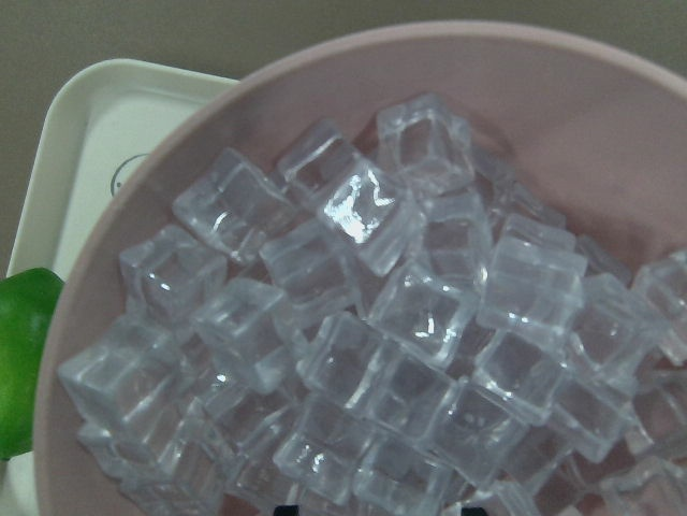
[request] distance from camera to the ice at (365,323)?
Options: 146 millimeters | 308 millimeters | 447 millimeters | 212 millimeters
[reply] 146 millimeters
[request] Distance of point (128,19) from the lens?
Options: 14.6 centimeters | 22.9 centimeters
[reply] 22.9 centimeters
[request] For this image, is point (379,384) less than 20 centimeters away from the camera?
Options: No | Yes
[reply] Yes
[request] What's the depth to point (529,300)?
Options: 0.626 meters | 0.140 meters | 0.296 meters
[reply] 0.140 meters
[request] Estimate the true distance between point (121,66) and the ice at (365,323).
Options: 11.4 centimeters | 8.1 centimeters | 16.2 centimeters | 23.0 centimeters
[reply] 16.2 centimeters
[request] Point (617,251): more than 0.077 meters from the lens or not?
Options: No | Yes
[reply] Yes
